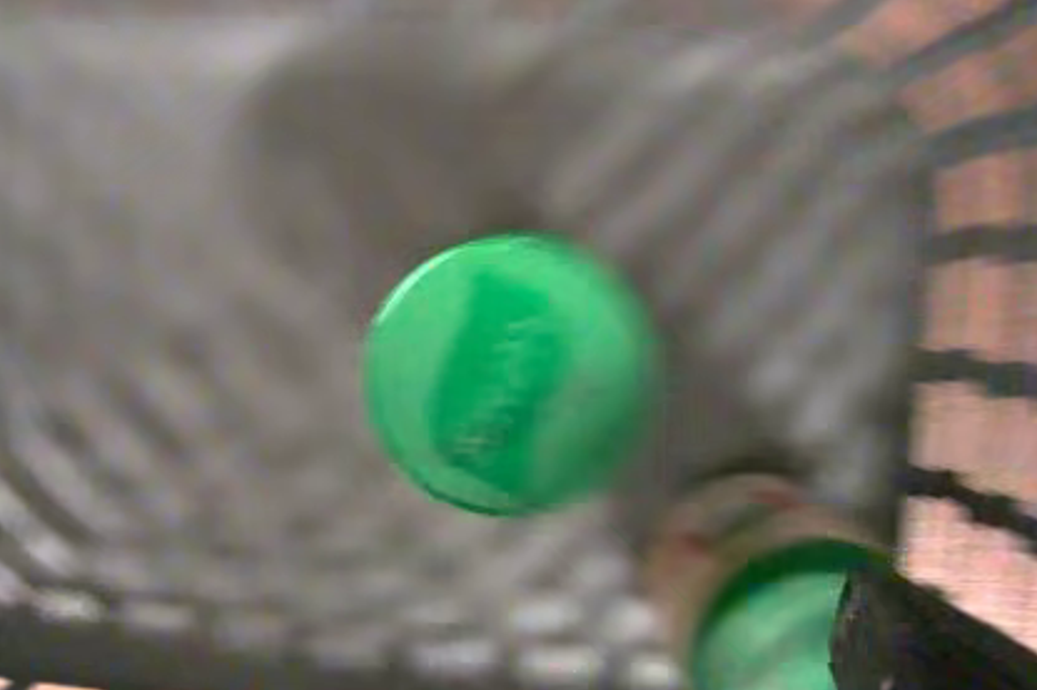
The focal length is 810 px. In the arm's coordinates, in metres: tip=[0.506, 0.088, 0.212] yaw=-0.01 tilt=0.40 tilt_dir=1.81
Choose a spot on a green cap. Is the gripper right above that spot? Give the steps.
Green cap: pixel (509, 354)
Going straight down, the gripper lands at: (465, 438)
Error right in the image ≈ 0.010 m
Error up in the image ≈ 0.020 m
Image right, in the arm's axes = (cos(yaw), sin(yaw)) = (cos(-0.01), sin(-0.01)) = (1.000, -0.010)
Image up, in the arm's axes = (-sin(yaw), cos(yaw)) = (0.010, 1.000)
Move = error right · image right + error up · image up = 0.010 · (1.000, -0.010) + 0.020 · (0.010, 1.000) = (0.010, 0.020) m
New position = tip + move = (0.506, 0.088) + (0.010, 0.020) = (0.516, 0.108) m
Length of the move = √(0.010² + 0.020²) = 0.022 m
Lined up (within 0.02 m)? 0.022 ≥ 0.02, so no
